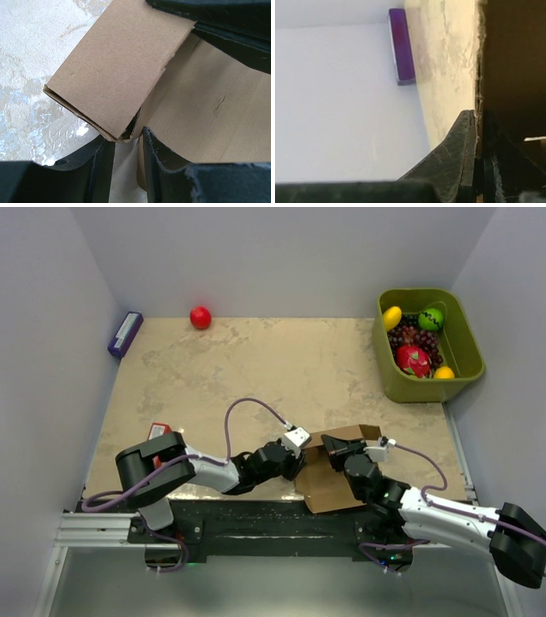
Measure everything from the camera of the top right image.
<question>How far off is the surface at (442, 167) from the surface at (361, 65)?</question>
<answer>35.1 inches.</answer>
<question>I need to know if the surface at (393, 162) is closer than 20 inches to the camera. (Y/N)</question>
<answer>N.</answer>
<question>Along the viewing direction, how far away is the surface at (302, 66)?</question>
<answer>37.5 inches.</answer>
<question>Taking depth into account, what's the distance between the surface at (292, 77) and the surface at (352, 53)?</question>
<answer>5.8 inches.</answer>
<question>Need depth of the surface at (292, 77) from the camera.</question>
<answer>37.0 inches.</answer>
<question>Find the depth of the surface at (392, 66).</question>
<answer>38.3 inches.</answer>
<question>Quick one: the surface at (442, 167) or the surface at (352, 53), which is farther out from the camera?</question>
<answer>The surface at (352, 53).</answer>
<question>How far back from the lens is the surface at (361, 65)?</question>
<answer>38.1 inches.</answer>
